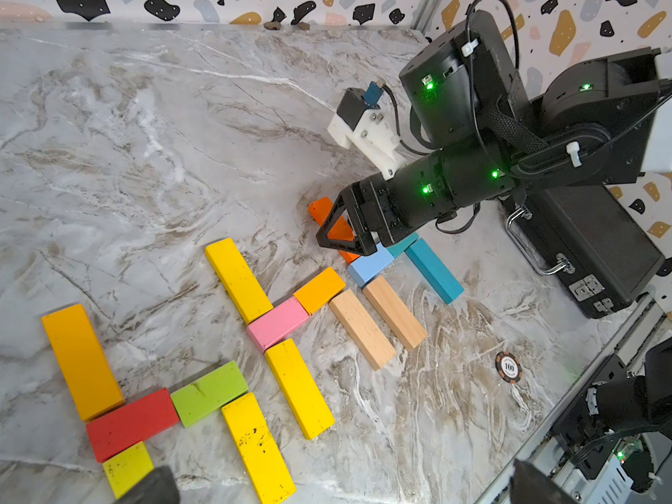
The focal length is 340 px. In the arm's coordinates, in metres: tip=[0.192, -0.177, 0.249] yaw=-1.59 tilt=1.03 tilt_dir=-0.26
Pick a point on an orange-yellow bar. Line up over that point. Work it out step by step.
Orange-yellow bar: at (81, 360)
Going straight down, the gripper lands at: (245, 490)
Error right in the picture ≈ -0.145 m
Error up in the picture ≈ 0.088 m
Picture right, in the arm's axes = (cos(yaw), sin(yaw)) = (cos(-1.59), sin(-1.59)) = (-0.019, -1.000)
Picture up, in the arm's axes = (-sin(yaw), cos(yaw)) = (1.000, -0.019)
Move = error right × picture right + error up × picture up = -0.145 × (-0.019, -1.000) + 0.088 × (1.000, -0.019) = (0.091, 0.143) m
New position = tip + move = (0.192, -0.177) + (0.091, 0.143) = (0.283, -0.034) m
Length of the move = √(0.091² + 0.143²) = 0.169 m
Lined up already (within 0.02 m)? 0.169 ≥ 0.02, so no
